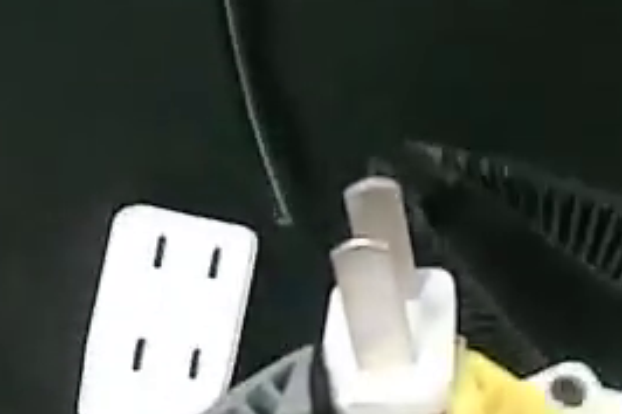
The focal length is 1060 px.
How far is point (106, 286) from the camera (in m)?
0.242
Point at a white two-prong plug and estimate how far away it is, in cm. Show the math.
Location: (394, 312)
Endpoints: (330, 383), (452, 383)
Span in the image = 452 - 330 = 122 px
Physical span ≈ 1.4 cm
Distance = focal length × physical span / span in the image = 1060 × 1.4 / 122 = 12.2 cm
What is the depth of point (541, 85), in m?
0.276
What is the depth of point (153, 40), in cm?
25.0
